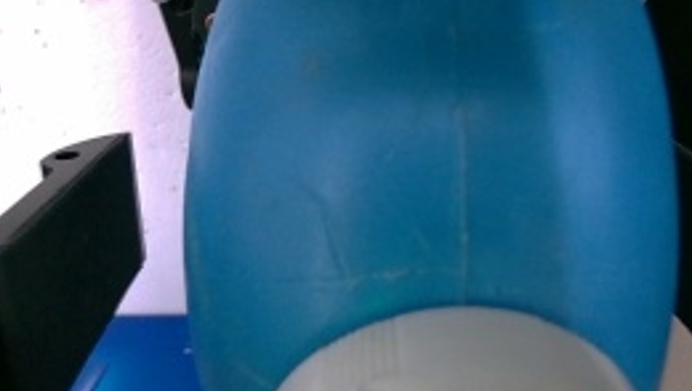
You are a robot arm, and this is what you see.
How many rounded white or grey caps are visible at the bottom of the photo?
Just one.

does the camera sit more than 0.04 metres from the blue bottle seen at (x=435, y=166)
Yes

Is distance camera to the spot at (x=22, y=224) smaller than 0.04 metres?
No

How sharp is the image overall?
The image is somewhat soft and grainy rather than crisp.

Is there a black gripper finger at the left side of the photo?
Yes, there is.

between the spot at (x=347, y=269) and the spot at (x=97, y=291) which is further from camera
The spot at (x=97, y=291)

The spot at (x=22, y=155) vs the spot at (x=264, y=309), which is nearer the lens?
The spot at (x=264, y=309)

